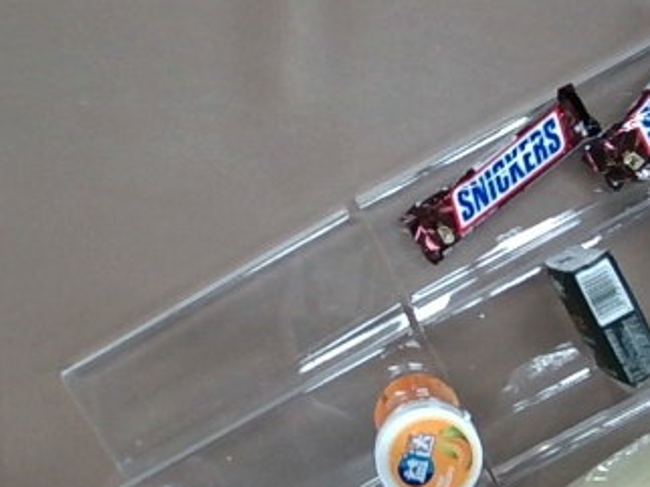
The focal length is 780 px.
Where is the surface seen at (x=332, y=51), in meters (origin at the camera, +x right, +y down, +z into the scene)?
(0.006, -0.131, 0.548)

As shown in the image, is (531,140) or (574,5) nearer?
(531,140)

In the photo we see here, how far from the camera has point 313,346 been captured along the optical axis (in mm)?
558

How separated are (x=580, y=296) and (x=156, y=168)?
0.305m

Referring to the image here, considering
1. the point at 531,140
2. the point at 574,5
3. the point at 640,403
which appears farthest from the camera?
the point at 574,5

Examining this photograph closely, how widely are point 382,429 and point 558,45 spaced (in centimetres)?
30.1

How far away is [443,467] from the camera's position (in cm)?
38.9

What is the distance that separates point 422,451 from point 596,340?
0.120m

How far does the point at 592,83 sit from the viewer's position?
1.762 feet

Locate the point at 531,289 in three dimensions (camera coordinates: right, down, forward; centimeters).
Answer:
(14.8, 3.3, 54.7)

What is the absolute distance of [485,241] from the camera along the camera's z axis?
0.546 m

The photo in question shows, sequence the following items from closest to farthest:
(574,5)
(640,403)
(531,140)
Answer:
(640,403) < (531,140) < (574,5)

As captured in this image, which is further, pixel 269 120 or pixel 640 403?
pixel 269 120

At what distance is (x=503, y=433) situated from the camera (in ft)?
1.809

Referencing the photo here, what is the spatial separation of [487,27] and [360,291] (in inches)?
7.96

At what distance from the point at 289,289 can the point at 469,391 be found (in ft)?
0.487

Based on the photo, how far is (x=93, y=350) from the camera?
567mm

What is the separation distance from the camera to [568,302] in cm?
43.6

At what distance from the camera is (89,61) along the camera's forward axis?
55.7 cm

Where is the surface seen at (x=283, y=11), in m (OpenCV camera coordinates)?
(-0.027, -0.158, 0.548)

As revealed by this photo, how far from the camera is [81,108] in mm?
559

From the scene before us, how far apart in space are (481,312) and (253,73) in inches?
9.08
